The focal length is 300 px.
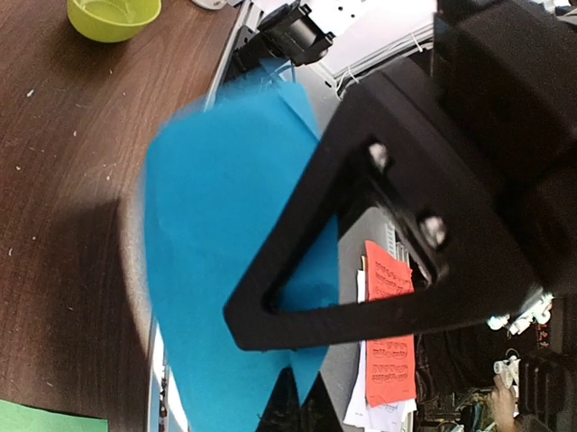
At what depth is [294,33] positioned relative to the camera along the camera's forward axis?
326 millimetres

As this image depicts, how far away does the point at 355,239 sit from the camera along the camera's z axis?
0.53 metres

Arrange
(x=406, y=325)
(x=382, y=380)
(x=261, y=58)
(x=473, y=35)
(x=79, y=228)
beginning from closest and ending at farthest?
(x=473, y=35) < (x=406, y=325) < (x=79, y=228) < (x=261, y=58) < (x=382, y=380)

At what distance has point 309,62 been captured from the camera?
361 mm

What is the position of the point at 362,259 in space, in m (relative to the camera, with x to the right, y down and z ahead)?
(0.118, 0.061, 0.528)

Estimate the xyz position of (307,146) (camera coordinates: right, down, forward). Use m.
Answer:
(0.004, -0.027, 0.101)

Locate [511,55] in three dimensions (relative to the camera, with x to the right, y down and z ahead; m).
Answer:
(0.035, -0.028, 0.036)

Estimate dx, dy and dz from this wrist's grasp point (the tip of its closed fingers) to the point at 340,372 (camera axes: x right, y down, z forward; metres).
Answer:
(0.063, 0.163, 0.315)

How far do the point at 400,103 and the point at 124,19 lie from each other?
37.9 cm

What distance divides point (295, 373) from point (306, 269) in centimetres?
2.9

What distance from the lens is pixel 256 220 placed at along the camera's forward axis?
0.352ft

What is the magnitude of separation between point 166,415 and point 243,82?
0.42 m

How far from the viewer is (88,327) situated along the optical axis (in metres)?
0.20

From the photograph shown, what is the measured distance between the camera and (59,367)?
6.56 inches

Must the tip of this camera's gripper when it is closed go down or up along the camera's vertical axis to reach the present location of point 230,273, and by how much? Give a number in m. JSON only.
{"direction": "up", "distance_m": 0.035}

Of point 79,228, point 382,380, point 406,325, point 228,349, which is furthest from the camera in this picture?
point 382,380

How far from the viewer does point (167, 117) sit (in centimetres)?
30.4

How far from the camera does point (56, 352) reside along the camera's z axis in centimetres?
16.9

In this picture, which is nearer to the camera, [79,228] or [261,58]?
[79,228]

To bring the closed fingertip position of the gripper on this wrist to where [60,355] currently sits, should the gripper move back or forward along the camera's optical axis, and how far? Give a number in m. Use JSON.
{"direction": "forward", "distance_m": 0.077}

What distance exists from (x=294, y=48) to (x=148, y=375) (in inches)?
15.20

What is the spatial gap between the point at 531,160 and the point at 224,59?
17.86 inches

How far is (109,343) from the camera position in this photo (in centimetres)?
20.5

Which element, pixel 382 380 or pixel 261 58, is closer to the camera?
pixel 261 58

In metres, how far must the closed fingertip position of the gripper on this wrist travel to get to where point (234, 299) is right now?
0.04

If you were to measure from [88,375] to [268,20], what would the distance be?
447 mm

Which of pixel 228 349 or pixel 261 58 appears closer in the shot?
pixel 228 349
